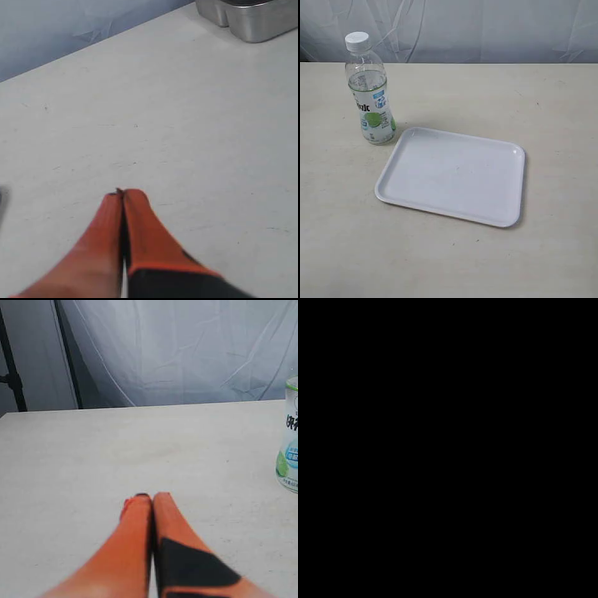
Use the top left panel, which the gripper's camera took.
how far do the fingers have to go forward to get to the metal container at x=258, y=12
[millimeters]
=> 354 mm
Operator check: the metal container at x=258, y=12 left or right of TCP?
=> right
